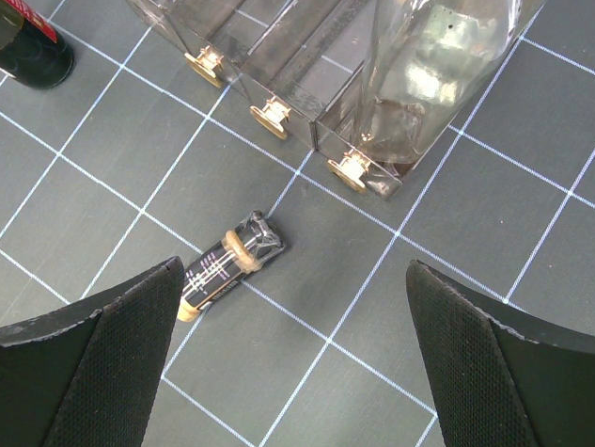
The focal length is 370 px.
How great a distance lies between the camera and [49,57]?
35.1 cm

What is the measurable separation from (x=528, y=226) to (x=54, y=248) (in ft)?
1.412

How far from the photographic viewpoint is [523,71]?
1.079 feet

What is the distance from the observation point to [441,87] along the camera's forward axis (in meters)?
0.164

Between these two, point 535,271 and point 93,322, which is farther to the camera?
point 535,271

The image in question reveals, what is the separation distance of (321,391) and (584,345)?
0.884 ft

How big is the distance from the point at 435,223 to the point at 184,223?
225 millimetres

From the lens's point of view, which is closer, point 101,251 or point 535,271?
point 535,271

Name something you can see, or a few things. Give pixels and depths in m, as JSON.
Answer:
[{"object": "counter", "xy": [487, 234], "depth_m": 0.311}]

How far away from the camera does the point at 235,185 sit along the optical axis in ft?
1.117

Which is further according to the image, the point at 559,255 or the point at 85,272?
the point at 85,272

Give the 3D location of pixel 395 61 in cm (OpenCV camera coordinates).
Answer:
(4.2, -7.0, 15.7)

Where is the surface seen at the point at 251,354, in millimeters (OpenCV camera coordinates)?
(-40, 112, 316)

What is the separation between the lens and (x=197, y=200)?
342 millimetres

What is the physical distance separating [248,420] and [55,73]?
377 mm

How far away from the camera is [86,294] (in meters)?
0.340

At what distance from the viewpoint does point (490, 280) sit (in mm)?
305

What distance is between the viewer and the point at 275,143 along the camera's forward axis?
343 millimetres
